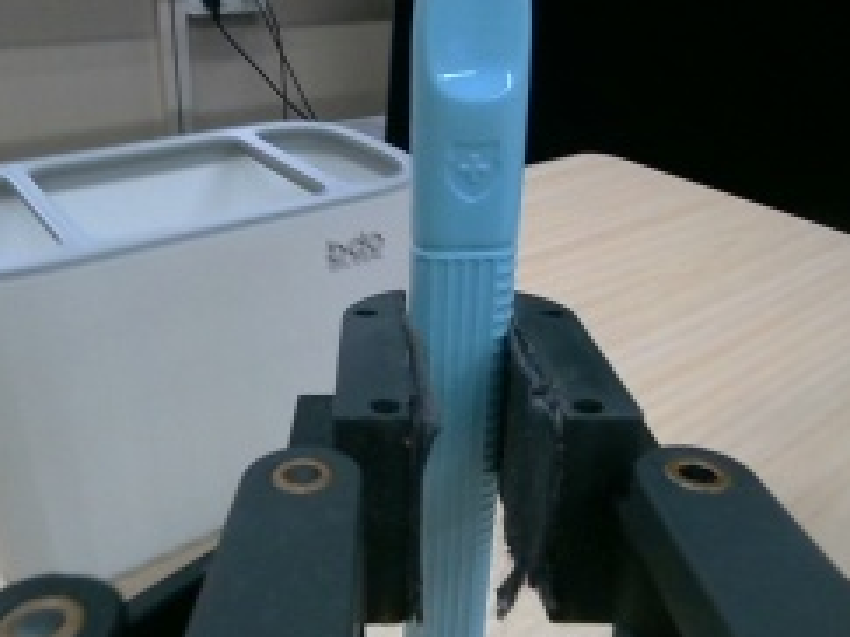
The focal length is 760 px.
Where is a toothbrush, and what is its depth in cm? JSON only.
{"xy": [470, 5], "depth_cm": 7.0}
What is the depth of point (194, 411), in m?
0.22
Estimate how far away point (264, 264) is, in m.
0.21
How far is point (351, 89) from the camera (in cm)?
189.1
